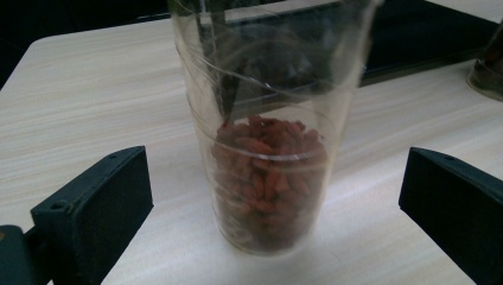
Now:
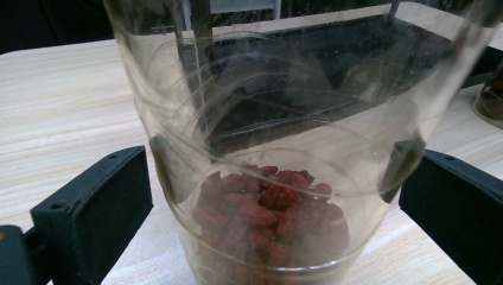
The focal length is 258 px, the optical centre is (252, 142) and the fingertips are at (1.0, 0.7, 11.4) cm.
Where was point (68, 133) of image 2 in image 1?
[102, 105]
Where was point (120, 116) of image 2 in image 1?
[145, 91]
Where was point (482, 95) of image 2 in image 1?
[475, 68]
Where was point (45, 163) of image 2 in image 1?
[87, 128]
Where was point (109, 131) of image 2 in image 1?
[137, 102]
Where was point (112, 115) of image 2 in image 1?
[138, 90]
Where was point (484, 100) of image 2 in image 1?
[477, 72]
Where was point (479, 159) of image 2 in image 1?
[463, 123]
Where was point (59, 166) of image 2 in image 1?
[99, 130]
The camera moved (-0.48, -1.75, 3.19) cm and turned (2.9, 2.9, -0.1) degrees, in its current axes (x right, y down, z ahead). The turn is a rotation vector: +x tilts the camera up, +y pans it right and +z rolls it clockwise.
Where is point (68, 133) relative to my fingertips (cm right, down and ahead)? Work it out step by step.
Same point in image 1: (102, 105)
Lens distortion: small, but there's too little parallax to triangulate reliably
Depth ≈ 22.2 cm
Right of the camera ≈ -16.0 cm
Down from the camera ≈ -0.8 cm
From the fingertips = (right, down, depth) - fingertips = (-16.0, -0.8, 22.2) - (1.0, 0.7, 11.4) = (-17.0, -1.5, 10.8) cm
Is that point where the fingertips would close? no
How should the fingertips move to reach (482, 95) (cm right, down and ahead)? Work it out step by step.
Same point in image 1: (475, 68)
Lens distortion: small
Corrected for the turn = (475, 68) rotated by (-2.9, -2.9, 0.1) degrees = (451, 85)
Parallax in x = 451 - 482 = -31 px
Pixels from centre = 451 - 252 = 199 px
Depth = (focal length · move right - pixels from centre · move ahead) / parallax = (258 · (-0.48) - 199 · 3.19) / (-31) = (-123.84 - 634.81) / (-31) = -758.65 / (-31) = 24.5 cm
Right of the camera ≈ 22.1 cm
Down from the camera ≈ -4.5 cm
From the fingertips = (right, down, depth) - fingertips = (22.1, -4.5, 24.5) - (1.0, 0.7, 11.4) = (21.1, -5.2, 13.1) cm
Is that point where the fingertips would close? no
